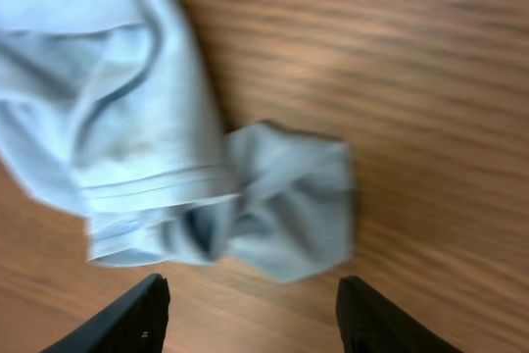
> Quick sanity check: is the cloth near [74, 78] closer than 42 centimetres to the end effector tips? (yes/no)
Yes
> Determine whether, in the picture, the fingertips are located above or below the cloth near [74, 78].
Below
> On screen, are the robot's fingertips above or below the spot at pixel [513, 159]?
Below
